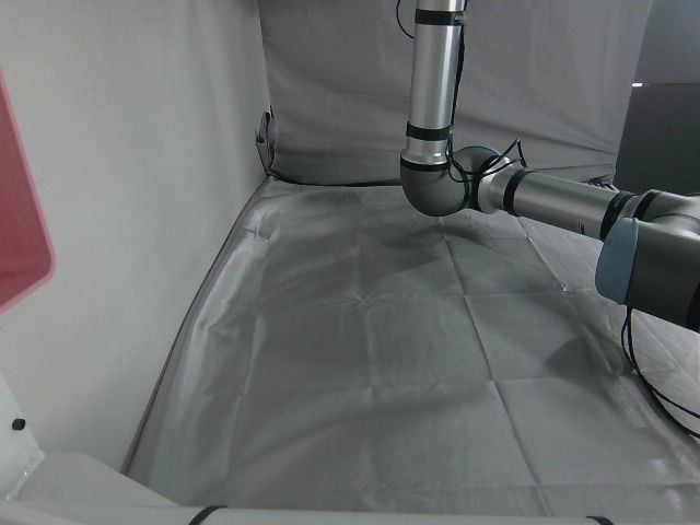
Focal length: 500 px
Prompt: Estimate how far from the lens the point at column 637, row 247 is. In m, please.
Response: roughly 0.661m

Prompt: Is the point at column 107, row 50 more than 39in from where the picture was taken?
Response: no

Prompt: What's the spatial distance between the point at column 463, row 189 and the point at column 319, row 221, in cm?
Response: roughly 35.1cm

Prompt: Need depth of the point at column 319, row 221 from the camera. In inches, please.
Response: roughly 45.2in

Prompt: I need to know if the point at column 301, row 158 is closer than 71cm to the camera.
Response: no

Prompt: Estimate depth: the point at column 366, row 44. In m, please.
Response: roughly 1.260m

